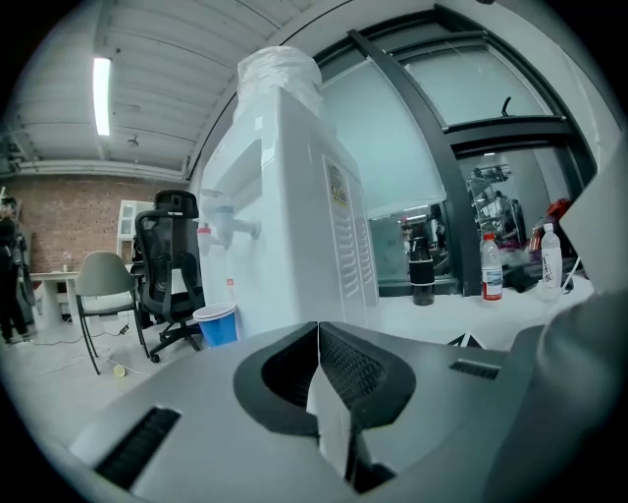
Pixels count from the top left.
Q: How far from the camera would you say the point at (267, 205) is? No need to be exact. Reply in plain English.
A: Maybe 0.13 m.
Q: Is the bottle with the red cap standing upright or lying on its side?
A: Standing upright
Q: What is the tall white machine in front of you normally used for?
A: Dispensing drinking water
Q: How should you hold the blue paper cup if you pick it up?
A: Gently, without crushing it
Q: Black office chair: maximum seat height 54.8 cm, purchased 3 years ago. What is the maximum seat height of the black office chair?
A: The black office chair's maximum seat height is 54.8 cm.
